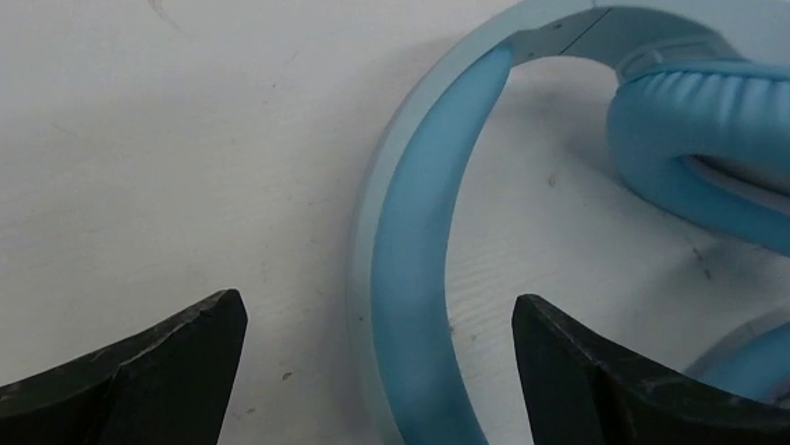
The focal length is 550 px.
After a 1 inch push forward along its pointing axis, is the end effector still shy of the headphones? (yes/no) yes
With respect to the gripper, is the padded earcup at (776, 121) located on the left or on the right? right
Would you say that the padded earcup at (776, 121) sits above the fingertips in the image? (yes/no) yes
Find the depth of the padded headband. 6 inches
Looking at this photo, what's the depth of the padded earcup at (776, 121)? 6 inches
